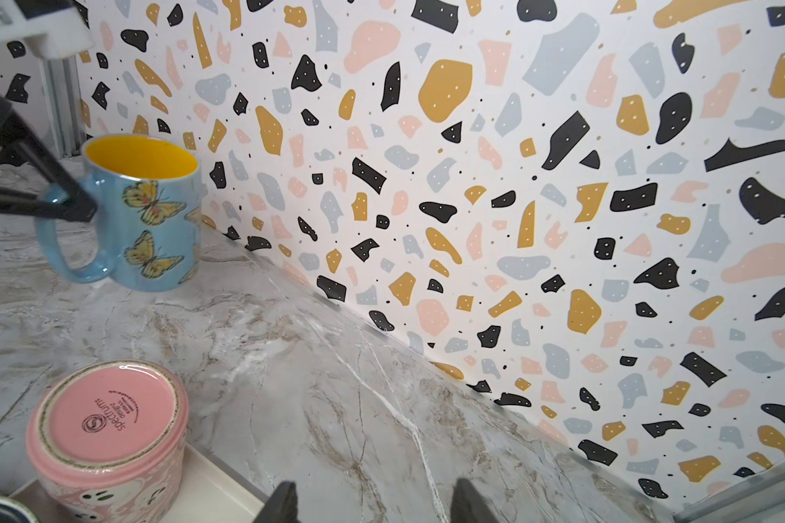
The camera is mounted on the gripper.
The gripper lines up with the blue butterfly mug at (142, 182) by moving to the left.
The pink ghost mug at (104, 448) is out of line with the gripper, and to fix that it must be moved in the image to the right.
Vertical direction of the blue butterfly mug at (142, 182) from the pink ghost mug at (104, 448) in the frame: up
